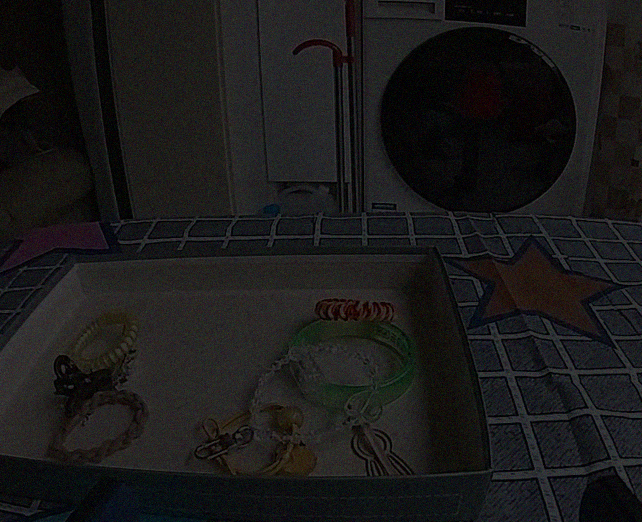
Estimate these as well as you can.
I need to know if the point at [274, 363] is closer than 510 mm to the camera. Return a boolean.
True

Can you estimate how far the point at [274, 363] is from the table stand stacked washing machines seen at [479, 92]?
1093 mm.

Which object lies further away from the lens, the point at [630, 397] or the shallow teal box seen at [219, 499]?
The point at [630, 397].

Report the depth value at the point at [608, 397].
272 mm.

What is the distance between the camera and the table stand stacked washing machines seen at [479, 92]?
1204 mm.

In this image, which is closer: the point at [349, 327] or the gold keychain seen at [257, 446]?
The gold keychain seen at [257, 446].

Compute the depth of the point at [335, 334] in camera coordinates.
333 mm.

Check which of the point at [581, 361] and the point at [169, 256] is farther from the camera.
The point at [169, 256].

